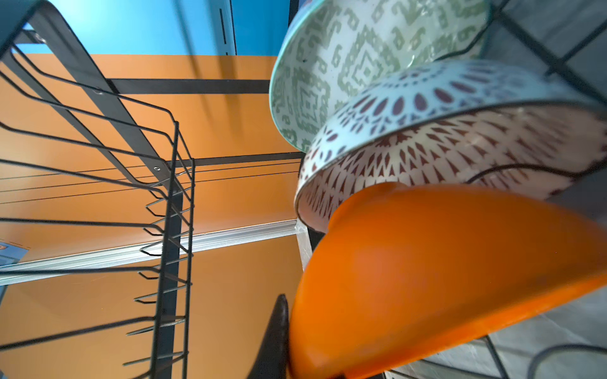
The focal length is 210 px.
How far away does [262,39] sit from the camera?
0.262m

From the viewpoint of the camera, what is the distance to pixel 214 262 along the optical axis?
2.442 feet

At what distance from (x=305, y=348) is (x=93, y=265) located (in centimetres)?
91.3

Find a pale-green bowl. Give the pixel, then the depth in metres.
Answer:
(345, 65), 0.161 metres

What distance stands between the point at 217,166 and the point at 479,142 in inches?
17.01

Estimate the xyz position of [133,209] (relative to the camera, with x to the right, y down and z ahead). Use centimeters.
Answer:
(-40.0, 5.9, 52.3)

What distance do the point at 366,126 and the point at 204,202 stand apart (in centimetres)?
57.6

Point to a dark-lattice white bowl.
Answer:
(443, 137)

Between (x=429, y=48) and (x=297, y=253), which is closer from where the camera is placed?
(x=429, y=48)

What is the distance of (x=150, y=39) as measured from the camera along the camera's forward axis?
238 mm

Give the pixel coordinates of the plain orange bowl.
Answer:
(427,279)

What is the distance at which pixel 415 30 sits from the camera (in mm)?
137

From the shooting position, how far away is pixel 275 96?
0.405 feet

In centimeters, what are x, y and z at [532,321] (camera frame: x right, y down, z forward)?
(12.4, 6.7, 11.1)

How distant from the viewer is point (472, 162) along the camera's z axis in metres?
0.119

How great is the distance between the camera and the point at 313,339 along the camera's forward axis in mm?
62

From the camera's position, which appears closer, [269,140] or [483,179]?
[483,179]

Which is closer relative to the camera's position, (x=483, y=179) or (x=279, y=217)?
(x=483, y=179)

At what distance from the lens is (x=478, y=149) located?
11.3cm

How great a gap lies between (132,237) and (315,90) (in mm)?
743

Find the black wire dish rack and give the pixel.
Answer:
(168, 230)
